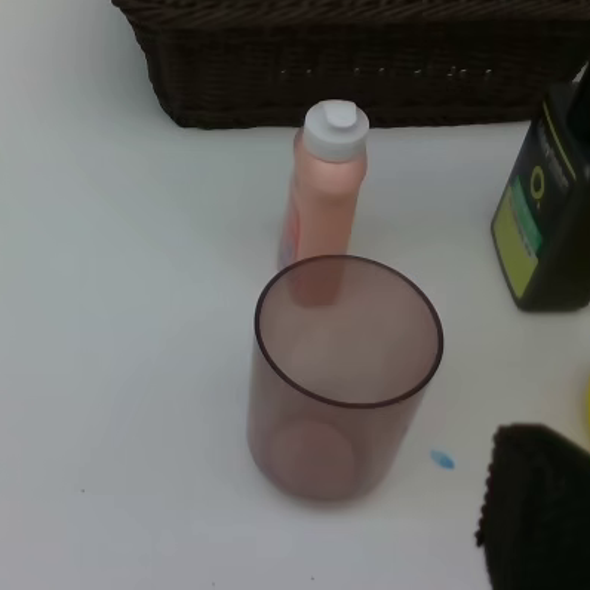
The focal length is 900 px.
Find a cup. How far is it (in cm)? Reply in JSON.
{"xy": [347, 374], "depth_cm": 37.9}
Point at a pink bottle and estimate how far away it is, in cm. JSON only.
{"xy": [329, 194], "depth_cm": 39.9}
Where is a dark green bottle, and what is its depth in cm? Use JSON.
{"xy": [568, 214], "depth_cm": 40.2}
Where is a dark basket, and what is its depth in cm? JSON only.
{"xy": [355, 12], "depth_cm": 47.2}
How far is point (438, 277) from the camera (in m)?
0.489
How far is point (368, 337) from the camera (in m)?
0.371
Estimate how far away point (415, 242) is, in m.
0.505
